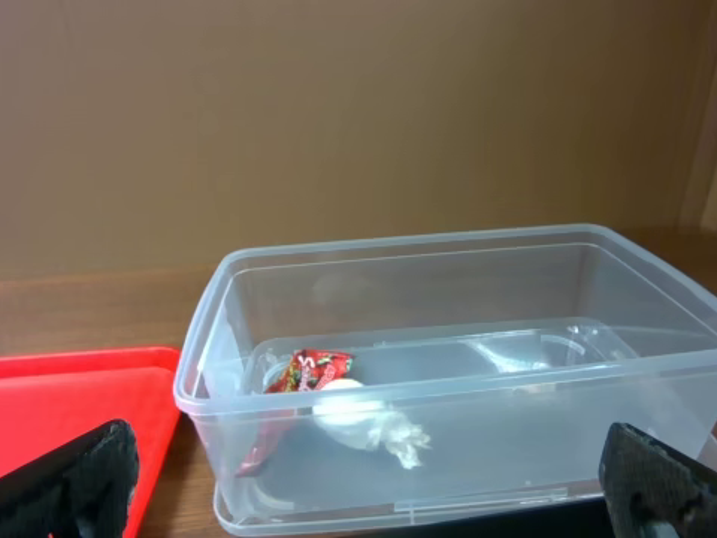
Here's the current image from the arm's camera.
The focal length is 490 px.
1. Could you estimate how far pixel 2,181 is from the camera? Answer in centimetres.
about 55.1 centimetres
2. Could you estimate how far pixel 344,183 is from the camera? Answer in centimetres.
about 59.0 centimetres
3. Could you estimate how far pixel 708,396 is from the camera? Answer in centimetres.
about 26.0 centimetres
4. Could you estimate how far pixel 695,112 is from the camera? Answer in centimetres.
about 59.3 centimetres
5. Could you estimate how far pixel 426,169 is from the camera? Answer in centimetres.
about 59.2 centimetres
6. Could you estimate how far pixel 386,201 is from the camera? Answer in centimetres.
about 60.4 centimetres
